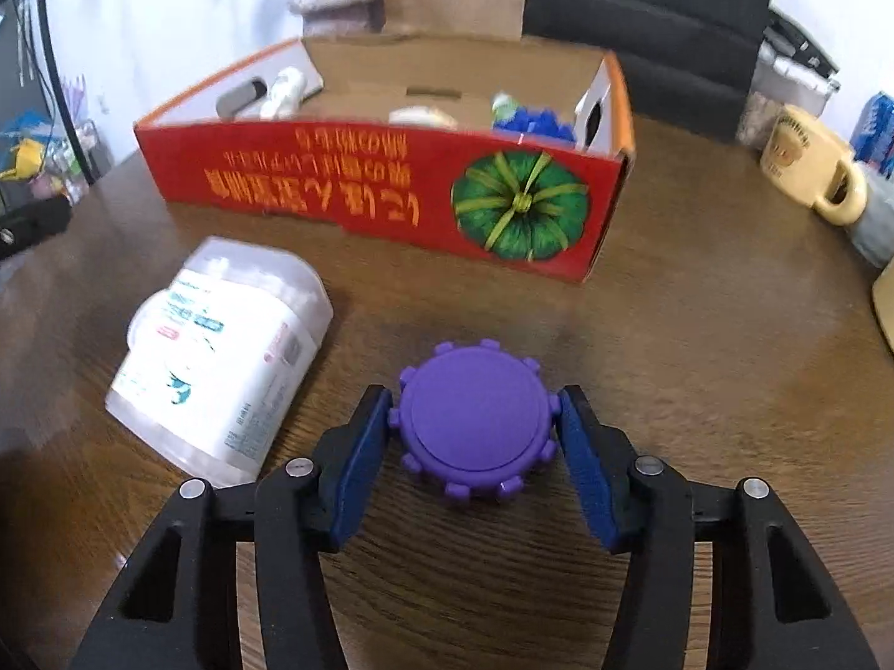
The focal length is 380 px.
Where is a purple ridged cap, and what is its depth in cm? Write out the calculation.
Position in the image: (474, 413)
Opposite edges: (390, 423), (553, 415)
Size in the image = √((553 − 390)² + (423 − 415)²) = 163 px
Real size ≈ 4.8 cm
Depth = focal length × real size / size in the image = 380 × 4.8 / 163 = 11.2 cm
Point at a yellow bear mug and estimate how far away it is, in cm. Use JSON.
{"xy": [790, 151], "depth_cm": 25.5}
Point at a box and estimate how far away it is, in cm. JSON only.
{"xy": [471, 191], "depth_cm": 15.6}
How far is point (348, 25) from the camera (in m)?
0.402
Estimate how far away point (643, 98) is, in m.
0.339
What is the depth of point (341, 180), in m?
0.170
